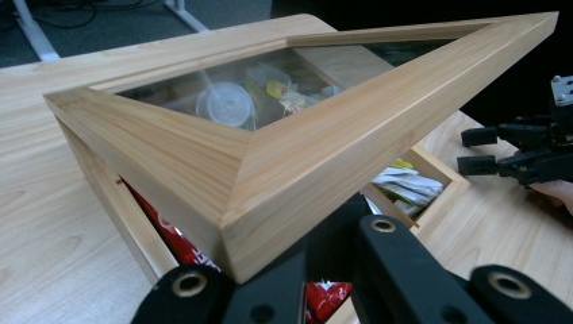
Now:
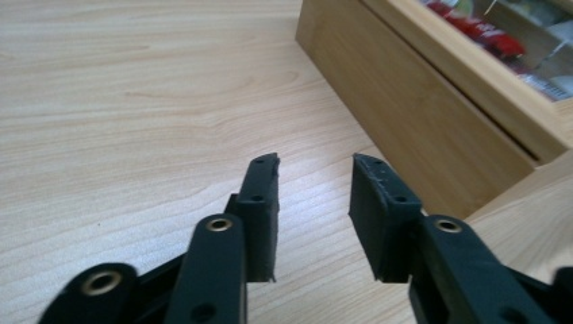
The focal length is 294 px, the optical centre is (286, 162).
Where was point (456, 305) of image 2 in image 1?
on the gripper
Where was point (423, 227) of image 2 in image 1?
on the gripper
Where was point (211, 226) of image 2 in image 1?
on the gripper
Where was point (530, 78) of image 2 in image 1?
hidden
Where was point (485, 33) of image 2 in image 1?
hidden
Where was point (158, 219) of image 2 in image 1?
out of view
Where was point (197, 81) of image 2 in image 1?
out of view
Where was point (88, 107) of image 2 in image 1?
out of view
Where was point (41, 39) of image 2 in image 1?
out of view
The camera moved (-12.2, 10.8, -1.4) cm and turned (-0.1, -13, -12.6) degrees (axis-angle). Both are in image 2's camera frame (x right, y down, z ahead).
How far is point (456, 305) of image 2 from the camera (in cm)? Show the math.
Same point in image 1: it moves with the camera, so can't triangulate
Depth ≈ 5.2 cm
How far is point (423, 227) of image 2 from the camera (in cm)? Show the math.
Same point in image 1: it moves with the camera, so can't triangulate
Depth ≈ 6.9 cm
